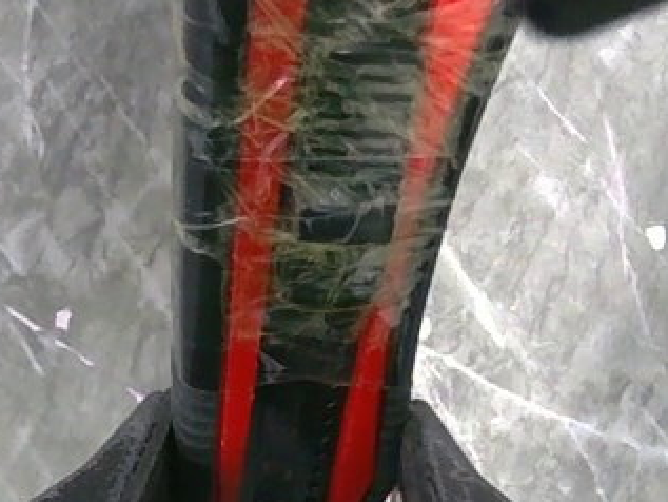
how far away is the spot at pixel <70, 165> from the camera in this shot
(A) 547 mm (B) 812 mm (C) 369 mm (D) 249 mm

C

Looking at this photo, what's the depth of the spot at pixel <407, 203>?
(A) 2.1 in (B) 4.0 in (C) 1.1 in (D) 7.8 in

B

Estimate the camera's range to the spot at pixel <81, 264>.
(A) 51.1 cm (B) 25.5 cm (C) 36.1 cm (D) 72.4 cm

C

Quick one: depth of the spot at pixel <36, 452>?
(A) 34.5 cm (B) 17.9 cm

A

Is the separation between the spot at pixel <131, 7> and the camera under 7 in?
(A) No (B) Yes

A

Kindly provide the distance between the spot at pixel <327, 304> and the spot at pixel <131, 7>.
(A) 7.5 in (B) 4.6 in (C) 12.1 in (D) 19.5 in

C

